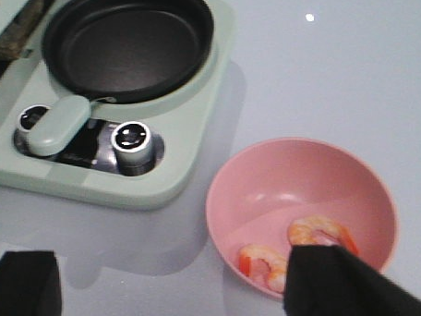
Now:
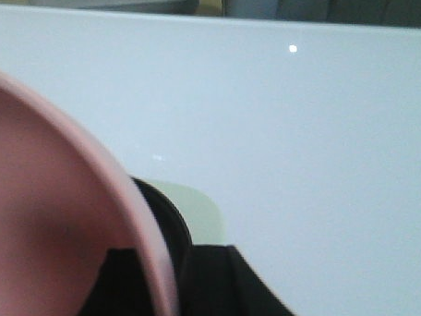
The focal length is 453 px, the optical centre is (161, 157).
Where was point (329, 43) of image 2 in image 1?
out of view
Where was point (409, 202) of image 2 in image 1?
[381, 20]
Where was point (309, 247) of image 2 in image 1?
[300, 48]
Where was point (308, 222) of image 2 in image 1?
[300, 34]
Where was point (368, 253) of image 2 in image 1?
[345, 51]
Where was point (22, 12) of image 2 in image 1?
out of view
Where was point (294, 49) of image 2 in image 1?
out of view
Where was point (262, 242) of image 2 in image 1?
[263, 47]
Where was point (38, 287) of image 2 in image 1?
out of view
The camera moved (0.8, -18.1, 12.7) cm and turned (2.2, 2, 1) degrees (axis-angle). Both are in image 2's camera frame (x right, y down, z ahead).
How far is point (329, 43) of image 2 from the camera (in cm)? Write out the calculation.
Same point in image 1: out of view, so can't triangulate
Depth by eye ≈ 55.5 cm
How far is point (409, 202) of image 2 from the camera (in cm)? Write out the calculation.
Same point in image 1: (381, 20)
Lens distortion: small
Corrected for the turn = (381, 20) rotated by (-2.2, -2, -1) degrees = (357, 37)
Disparity in y = 37 - 202 = -165 px
Pixels from centre = 37 - 157 = -120 px
Depth = (focal length * move down - pixels from centre * move ahead) / disparity = (453 * (-18.1) - (-120) * 12.7) / (-165) = (-8199.3 - (-1524)) / (-165) = -6675.3 / (-165) = 40.5 cm
